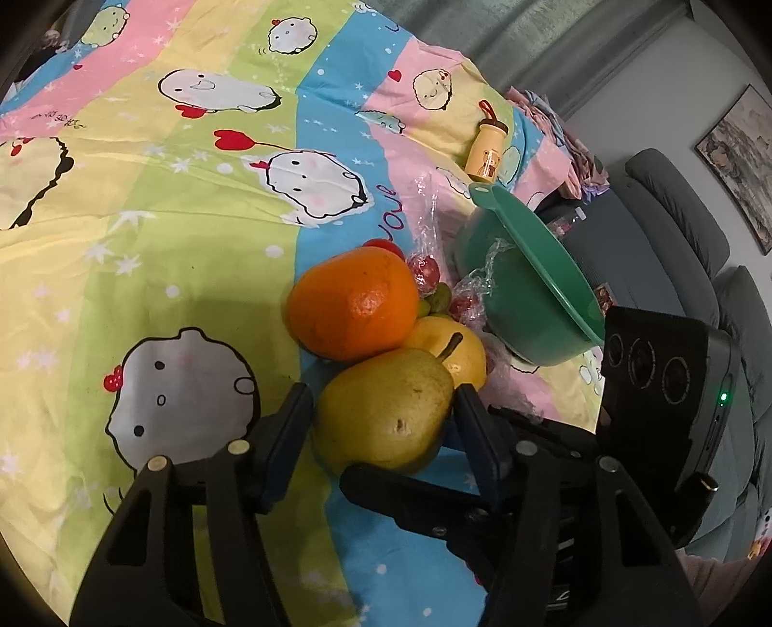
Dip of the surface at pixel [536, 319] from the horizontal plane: 79°
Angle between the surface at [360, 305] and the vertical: 56°
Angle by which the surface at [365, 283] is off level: 21°
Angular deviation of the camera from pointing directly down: 48°
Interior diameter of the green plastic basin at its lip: 0.199 m
